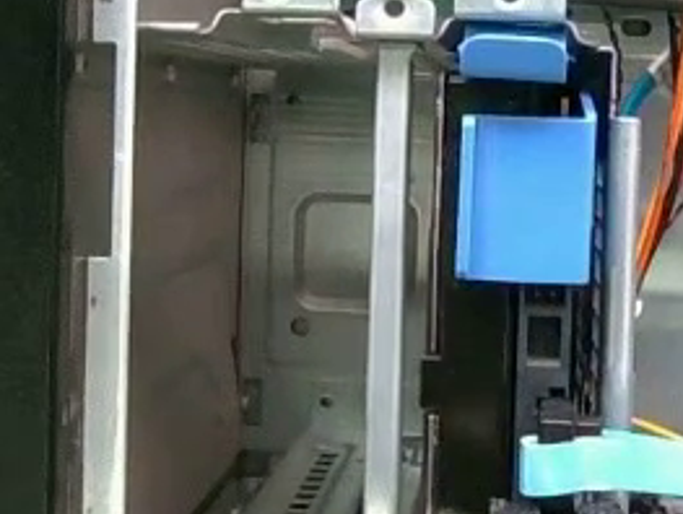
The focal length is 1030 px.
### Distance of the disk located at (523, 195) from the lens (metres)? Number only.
0.160

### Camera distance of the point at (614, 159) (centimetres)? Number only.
16.5

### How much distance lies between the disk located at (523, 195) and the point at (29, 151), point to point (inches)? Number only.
2.9

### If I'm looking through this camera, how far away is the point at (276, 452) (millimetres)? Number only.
330

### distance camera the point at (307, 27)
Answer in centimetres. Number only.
17.3

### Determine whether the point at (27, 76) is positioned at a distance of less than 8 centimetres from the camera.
Nope.

